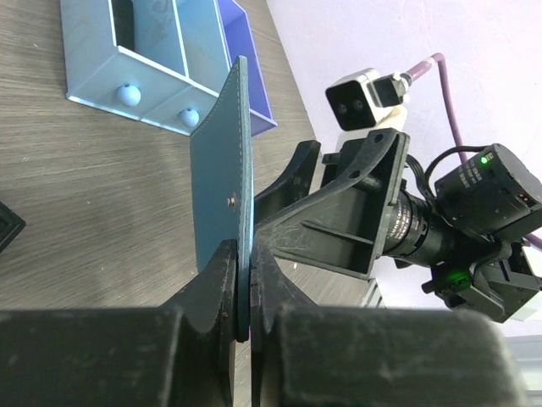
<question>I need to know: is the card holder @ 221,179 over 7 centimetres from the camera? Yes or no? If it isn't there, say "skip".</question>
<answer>Yes</answer>
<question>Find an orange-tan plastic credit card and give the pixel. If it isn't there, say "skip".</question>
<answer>skip</answer>
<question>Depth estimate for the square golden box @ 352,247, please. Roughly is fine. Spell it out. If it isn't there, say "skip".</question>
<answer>skip</answer>
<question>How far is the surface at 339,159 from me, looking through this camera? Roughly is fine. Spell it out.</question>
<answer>Twenty-nine centimetres</answer>
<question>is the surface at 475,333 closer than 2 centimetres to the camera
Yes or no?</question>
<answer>No</answer>
